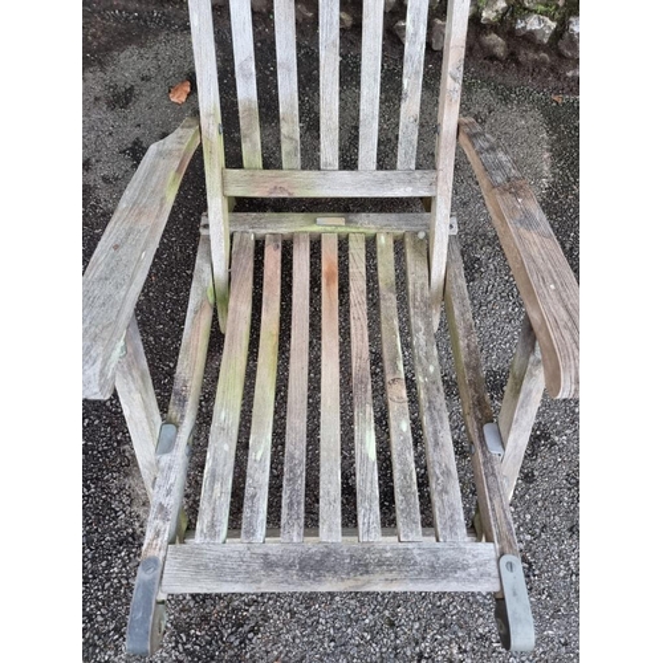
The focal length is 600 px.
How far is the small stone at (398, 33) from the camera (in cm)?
208.7
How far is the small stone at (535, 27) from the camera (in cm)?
201.0
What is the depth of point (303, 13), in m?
2.121
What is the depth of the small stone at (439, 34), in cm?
205.3
